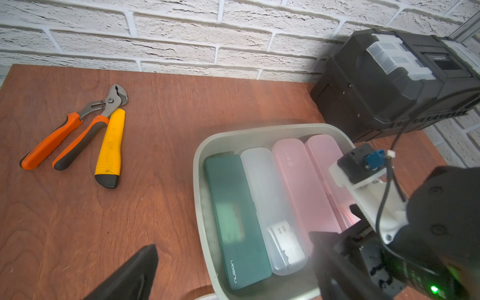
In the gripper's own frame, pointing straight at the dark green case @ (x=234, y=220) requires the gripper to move down.
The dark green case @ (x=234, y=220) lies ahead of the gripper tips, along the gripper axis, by 141 mm.
